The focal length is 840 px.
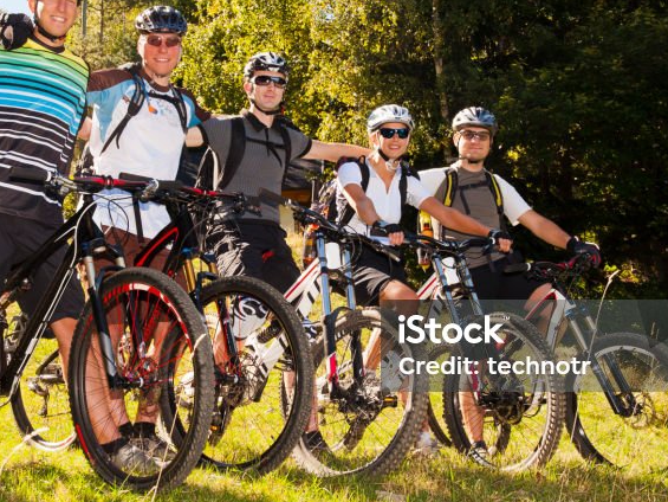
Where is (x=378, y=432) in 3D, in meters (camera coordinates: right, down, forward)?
(0.31, 1.29, 6.13)

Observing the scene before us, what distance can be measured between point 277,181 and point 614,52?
11642 mm

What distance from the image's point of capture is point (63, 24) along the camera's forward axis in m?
4.70

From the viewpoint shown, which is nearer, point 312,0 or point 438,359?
point 438,359

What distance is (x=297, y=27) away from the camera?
22.5 metres

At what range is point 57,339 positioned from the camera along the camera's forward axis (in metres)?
4.72

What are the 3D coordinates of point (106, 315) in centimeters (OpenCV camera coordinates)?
(-117, 33, 427)

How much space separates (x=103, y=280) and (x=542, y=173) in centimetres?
1438

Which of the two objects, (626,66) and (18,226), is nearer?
(18,226)

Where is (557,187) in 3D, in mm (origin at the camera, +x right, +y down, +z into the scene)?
(4622, -1332, 17918)

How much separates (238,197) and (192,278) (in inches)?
32.6

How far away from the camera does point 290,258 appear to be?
18.8ft

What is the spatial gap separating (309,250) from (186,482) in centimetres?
176

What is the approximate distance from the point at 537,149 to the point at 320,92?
695 cm

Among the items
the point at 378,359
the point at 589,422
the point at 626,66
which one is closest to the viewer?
the point at 378,359

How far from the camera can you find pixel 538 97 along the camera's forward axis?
50.9 feet

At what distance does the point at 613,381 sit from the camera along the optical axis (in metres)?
6.21

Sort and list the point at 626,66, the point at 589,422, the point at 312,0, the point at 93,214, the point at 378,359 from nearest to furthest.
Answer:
the point at 93,214, the point at 378,359, the point at 589,422, the point at 626,66, the point at 312,0

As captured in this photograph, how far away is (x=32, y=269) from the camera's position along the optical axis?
462 centimetres

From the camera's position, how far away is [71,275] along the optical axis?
4.46 meters

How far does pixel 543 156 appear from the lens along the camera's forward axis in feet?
51.7

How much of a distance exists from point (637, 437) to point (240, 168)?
11.4 ft

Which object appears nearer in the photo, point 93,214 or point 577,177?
point 93,214
